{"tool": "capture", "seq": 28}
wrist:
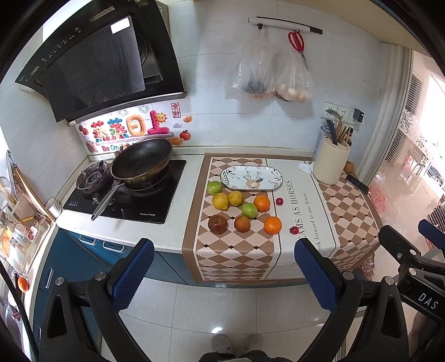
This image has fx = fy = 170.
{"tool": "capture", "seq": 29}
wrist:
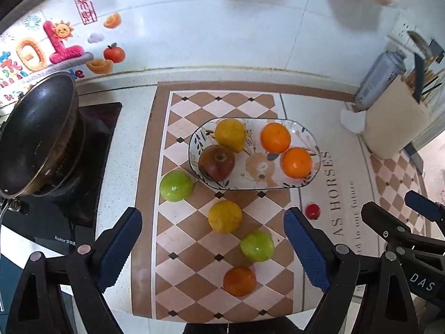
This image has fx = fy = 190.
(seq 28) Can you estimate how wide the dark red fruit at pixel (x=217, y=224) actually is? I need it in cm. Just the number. 6.5
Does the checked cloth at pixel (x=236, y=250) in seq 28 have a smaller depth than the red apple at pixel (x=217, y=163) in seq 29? no
